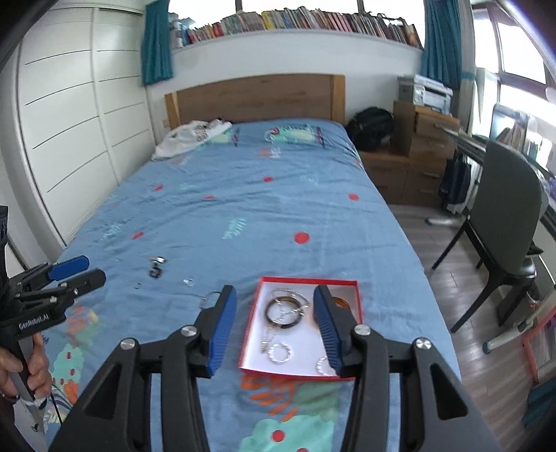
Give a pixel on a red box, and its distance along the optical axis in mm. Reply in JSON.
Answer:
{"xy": [355, 294], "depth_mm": 407}

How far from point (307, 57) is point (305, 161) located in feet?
3.507

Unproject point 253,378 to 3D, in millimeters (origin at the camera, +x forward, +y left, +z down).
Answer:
(305, 36, 248)

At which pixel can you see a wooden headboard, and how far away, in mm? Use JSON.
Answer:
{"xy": [255, 97], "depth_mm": 1483}

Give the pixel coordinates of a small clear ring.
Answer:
[188, 281]

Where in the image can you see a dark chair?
(504, 223)

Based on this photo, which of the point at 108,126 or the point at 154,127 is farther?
the point at 154,127

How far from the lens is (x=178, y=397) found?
0.140 feet

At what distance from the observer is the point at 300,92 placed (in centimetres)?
142.2

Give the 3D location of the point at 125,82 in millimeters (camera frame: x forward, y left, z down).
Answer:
(1151, 1306, -1326)

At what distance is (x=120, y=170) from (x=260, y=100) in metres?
1.289

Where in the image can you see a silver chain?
(278, 323)

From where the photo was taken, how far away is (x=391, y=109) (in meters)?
1.410

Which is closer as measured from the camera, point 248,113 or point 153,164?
point 153,164

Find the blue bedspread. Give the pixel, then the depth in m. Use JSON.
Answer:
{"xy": [243, 209], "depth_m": 0.715}

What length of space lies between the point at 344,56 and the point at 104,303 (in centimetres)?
206.6

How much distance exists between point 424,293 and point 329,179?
0.606 meters

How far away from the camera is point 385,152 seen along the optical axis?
1.411m

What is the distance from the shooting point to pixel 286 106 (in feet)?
4.940

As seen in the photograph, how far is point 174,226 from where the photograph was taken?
66.3 centimetres

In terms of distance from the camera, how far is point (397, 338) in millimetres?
331

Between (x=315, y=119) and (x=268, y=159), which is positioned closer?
(x=268, y=159)

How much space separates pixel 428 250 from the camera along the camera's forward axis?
116.3cm
